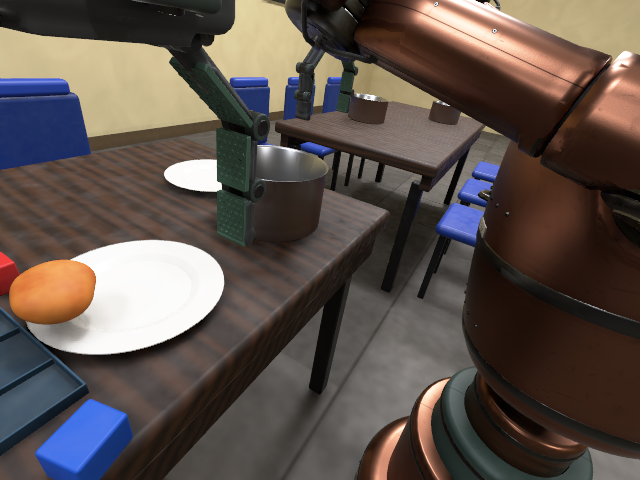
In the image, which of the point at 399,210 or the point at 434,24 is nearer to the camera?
the point at 434,24

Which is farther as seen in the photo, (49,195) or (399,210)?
(399,210)

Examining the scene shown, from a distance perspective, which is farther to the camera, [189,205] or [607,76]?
[189,205]

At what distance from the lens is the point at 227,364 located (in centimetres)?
46.8

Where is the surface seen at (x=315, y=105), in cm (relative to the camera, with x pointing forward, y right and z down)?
(637.9, -8.7, -259.2)

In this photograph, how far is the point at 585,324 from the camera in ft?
1.248

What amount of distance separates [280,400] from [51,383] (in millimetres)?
1002

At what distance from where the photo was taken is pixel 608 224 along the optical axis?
32.3 cm

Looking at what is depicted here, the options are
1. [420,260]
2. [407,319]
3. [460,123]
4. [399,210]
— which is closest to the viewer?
[407,319]

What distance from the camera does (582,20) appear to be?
592.3 cm

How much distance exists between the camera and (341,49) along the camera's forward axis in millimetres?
376

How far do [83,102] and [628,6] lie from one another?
27.050 feet

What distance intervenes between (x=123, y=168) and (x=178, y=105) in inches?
131.52

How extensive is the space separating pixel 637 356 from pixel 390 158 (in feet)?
4.231

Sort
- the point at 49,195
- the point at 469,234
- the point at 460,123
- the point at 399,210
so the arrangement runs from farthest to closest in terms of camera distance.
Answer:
the point at 399,210 → the point at 460,123 → the point at 469,234 → the point at 49,195

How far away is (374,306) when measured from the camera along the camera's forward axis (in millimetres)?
1822

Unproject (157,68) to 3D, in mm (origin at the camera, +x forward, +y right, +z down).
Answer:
(3478, -1708, -1802)

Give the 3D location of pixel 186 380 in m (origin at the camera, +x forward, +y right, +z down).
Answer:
(0.431, -0.174, 0.183)

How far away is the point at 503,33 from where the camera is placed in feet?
0.908

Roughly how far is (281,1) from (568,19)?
17.352 ft

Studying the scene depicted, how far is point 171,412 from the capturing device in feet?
1.304

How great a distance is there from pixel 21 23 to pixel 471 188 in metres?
2.446

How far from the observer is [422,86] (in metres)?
0.352
